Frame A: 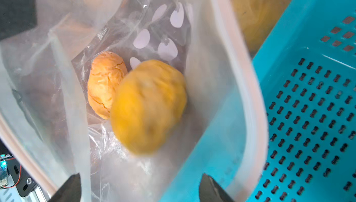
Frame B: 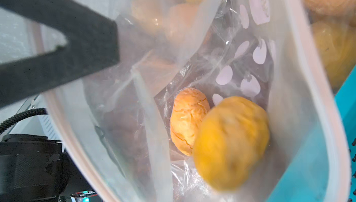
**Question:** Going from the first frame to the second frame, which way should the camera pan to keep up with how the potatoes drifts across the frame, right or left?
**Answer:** right

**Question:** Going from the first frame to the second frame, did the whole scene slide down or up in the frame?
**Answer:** down

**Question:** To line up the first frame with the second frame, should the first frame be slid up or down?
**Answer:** down

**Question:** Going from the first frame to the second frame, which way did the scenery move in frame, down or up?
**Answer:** down

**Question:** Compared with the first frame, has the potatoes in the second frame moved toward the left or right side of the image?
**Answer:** right

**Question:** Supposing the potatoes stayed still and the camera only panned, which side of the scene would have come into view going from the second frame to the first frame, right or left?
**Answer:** right

